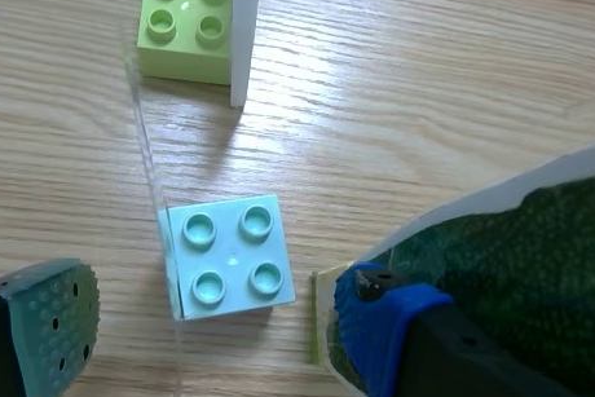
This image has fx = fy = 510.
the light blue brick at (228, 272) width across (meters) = 0.038
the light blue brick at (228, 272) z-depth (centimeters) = 15.4
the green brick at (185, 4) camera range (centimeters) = 17.2
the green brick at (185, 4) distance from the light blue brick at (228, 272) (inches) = 3.7
